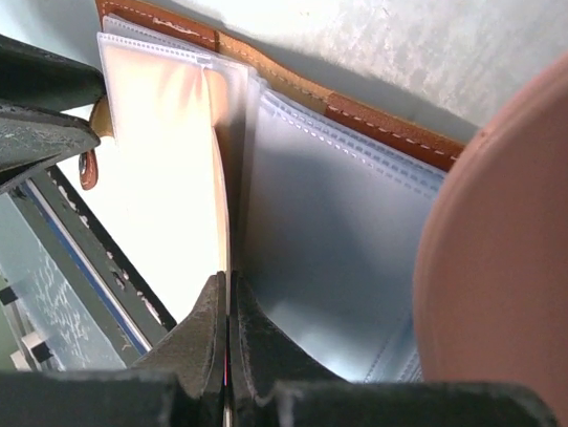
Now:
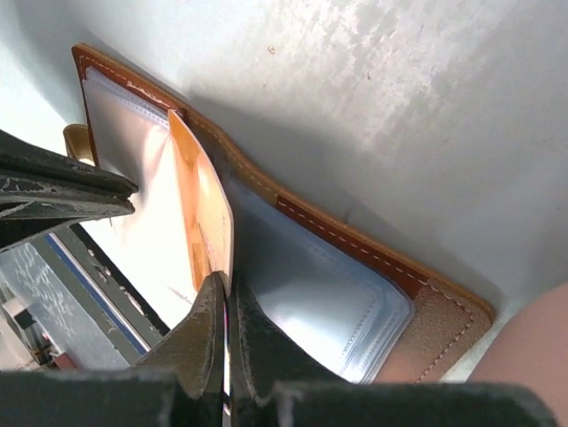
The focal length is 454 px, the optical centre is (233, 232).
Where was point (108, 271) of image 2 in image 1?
[126, 275]
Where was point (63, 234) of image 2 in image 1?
[83, 239]
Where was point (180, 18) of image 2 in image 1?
out of view
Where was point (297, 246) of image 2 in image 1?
[345, 169]
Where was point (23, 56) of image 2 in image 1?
[54, 27]
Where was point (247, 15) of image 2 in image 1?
out of view
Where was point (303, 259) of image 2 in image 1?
[353, 187]
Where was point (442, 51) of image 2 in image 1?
out of view
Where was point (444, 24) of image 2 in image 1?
out of view
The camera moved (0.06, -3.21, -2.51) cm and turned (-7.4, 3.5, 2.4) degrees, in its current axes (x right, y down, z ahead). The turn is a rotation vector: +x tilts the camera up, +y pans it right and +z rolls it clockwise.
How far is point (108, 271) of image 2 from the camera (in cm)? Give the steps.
Same point in image 1: (126, 275)
Lens distortion: small
With the camera's turn undone = (126, 275) rotated by (7.4, -3.5, -2.4) degrees = (97, 222)
Disparity in y = 222 − 271 = -49 px
Pixels from centre = 222 − 232 = -10 px
Depth = (focal length × move down − pixels from centre × move ahead) / disparity = (454 × (-3.21) − (-10) × (-2.51)) / (-49) = (-1457.34 − 25.1) / (-49) = -1482.44 / (-49) = 30.3 cm
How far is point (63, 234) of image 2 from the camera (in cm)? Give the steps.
Same point in image 1: (83, 239)
Lens distortion: small
With the camera's turn undone = (83, 239) rotated by (7.4, -3.5, -2.4) degrees = (50, 187)
Disparity in y = 187 − 234 = -47 px
Pixels from centre = 187 − 232 = -45 px
Depth = (focal length × move down − pixels from centre × move ahead) / disparity = (454 × (-3.21) − (-45) × (-2.51)) / (-47) = (-1457.34 − 112.95) / (-47) = -1570.29 / (-47) = 33.4 cm
